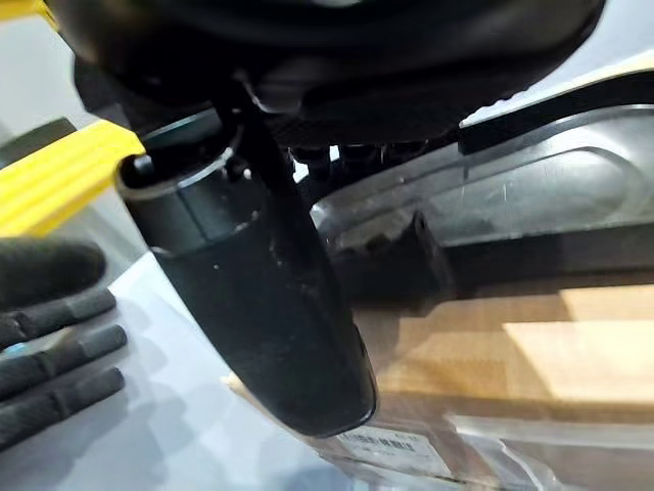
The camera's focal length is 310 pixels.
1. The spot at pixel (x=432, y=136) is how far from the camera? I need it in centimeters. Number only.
6.8
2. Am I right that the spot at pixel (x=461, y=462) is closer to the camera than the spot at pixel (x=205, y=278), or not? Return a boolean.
False
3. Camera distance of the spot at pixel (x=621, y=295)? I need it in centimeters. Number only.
7.8
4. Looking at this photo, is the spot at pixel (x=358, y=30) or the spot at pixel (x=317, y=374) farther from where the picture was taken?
spot at pixel (x=317, y=374)
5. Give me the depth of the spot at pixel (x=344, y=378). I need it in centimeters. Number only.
7.2
